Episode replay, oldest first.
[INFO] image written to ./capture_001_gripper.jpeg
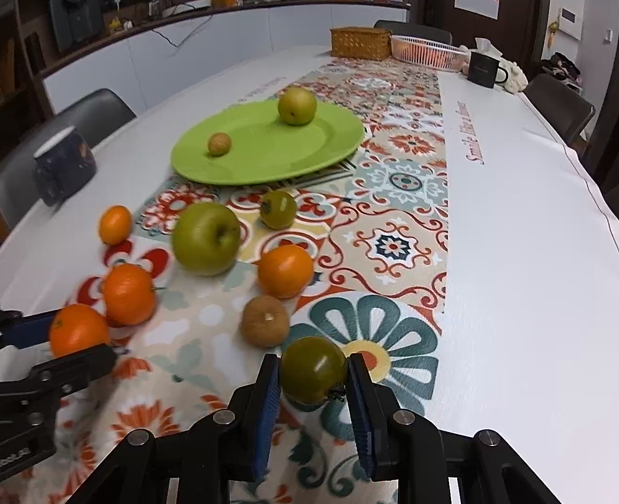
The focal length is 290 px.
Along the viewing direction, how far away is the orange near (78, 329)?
4.4 in
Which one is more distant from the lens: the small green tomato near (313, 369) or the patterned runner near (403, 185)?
The patterned runner
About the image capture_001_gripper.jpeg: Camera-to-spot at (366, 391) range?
3.3 in
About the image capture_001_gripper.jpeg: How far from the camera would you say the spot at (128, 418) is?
5.1 in
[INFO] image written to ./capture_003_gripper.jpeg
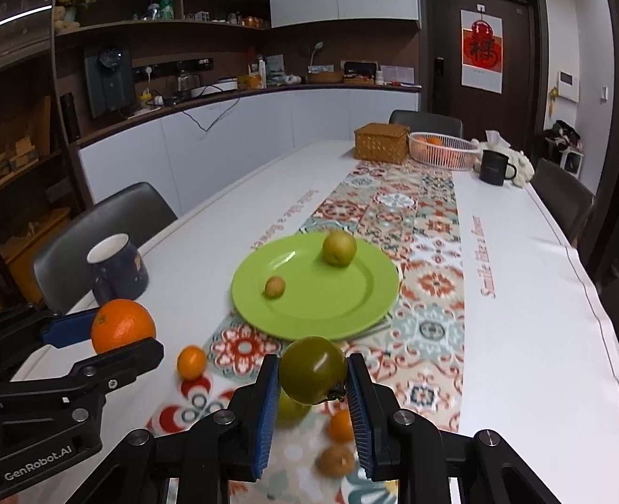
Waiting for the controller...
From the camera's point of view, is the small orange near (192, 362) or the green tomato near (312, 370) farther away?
The small orange
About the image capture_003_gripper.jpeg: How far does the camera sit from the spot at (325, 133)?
78.1 in
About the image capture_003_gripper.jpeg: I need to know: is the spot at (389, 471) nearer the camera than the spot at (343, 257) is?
Yes
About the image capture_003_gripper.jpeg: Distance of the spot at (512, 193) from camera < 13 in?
No
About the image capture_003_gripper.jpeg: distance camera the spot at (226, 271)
17.4 in
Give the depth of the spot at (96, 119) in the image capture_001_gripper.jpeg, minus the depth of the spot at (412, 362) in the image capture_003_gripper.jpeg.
7.0 in
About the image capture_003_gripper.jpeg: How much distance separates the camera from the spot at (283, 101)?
71.5 in
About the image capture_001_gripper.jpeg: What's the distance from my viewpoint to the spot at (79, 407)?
5.1 in
